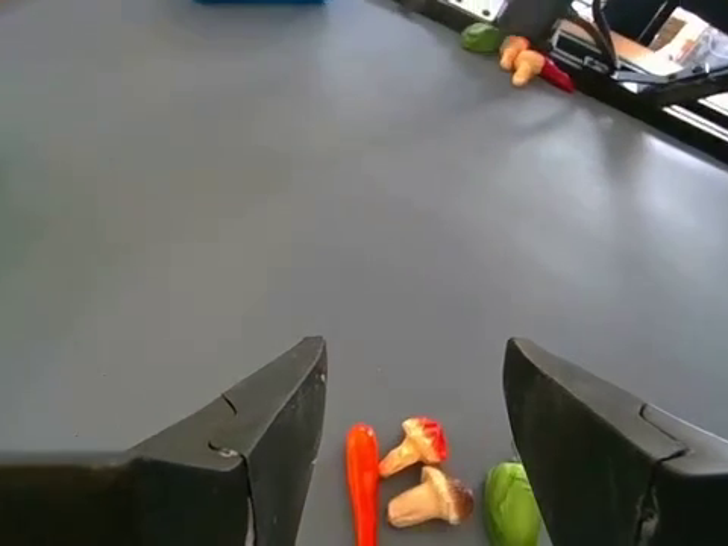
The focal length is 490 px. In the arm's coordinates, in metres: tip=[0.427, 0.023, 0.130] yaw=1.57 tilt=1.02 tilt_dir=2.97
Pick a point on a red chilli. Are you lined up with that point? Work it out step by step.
Red chilli: at (363, 484)
Spot straight below the gripper: (311, 502)
Error right in the image ≈ 0.021 m
Error up in the image ≈ 0.006 m
Image right, in the arm's axes = (cos(yaw), sin(yaw)) = (cos(1.57), sin(1.57)) = (0.001, 1.000)
Image up, in the arm's axes = (-sin(yaw), cos(yaw)) = (-1.000, 0.001)
Move = error right × image right + error up × image up = 0.021 × (0.001, 1.000) + 0.006 × (-1.000, 0.001) = (-0.006, 0.021) m
New position = tip + move = (0.427, 0.023) + (-0.006, 0.021) = (0.421, 0.044) m
Distance to move = √((-0.006)² + 0.021²) = 0.022 m
Lined up (within 0.02 m)? 0.022 ≥ 0.02, so no
